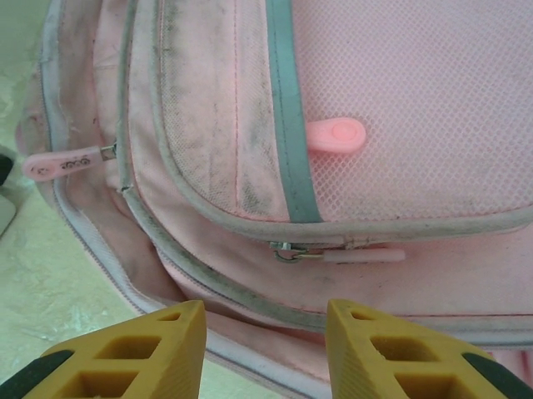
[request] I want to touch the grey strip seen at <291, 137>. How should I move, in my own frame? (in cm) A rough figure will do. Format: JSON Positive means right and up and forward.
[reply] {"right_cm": 1, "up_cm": 4, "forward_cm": 4}
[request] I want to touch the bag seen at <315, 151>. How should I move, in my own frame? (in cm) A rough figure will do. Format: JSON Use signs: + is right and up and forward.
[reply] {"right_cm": 2, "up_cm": 4, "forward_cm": 4}
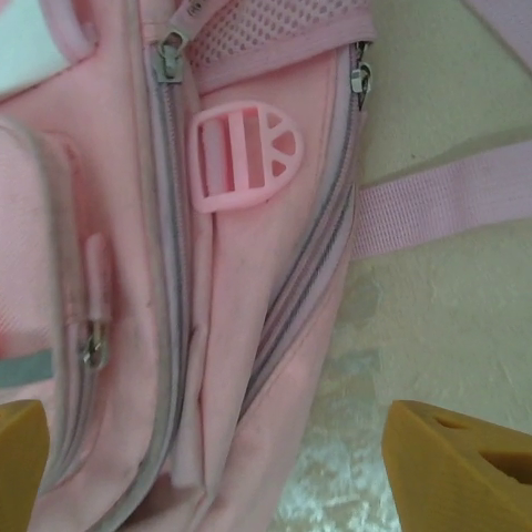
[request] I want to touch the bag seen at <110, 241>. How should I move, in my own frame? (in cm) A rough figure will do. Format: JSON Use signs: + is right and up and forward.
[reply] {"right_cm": -4, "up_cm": 1, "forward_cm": 7}
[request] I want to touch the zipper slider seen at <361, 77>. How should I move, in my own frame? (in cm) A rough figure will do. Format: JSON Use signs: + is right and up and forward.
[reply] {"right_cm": 5, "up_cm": 6, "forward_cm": 8}
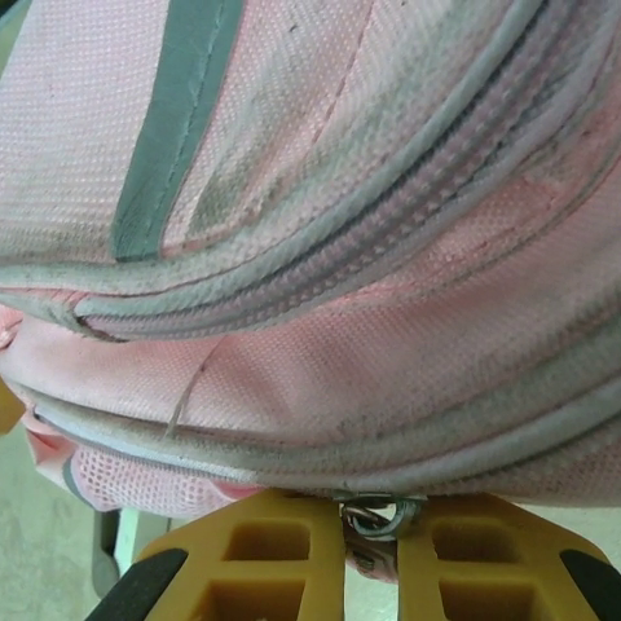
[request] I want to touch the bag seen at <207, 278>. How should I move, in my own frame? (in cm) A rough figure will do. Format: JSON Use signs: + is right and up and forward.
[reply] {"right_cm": -2, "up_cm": 4, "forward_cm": 0}
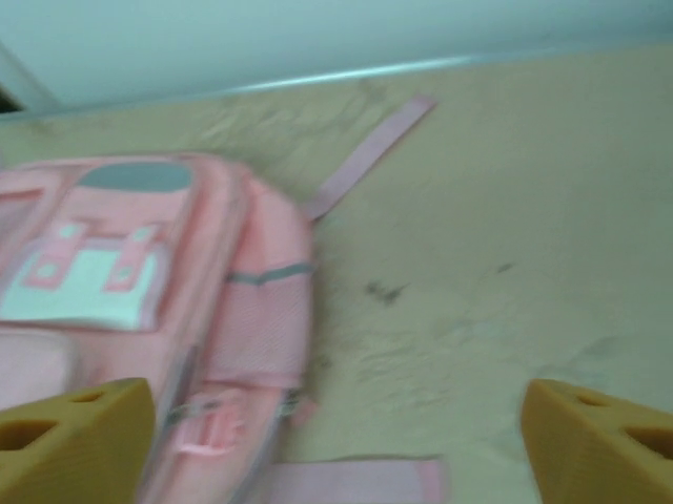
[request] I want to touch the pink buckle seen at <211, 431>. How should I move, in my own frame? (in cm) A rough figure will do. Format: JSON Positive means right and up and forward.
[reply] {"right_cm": -8, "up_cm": -14, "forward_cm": 10}
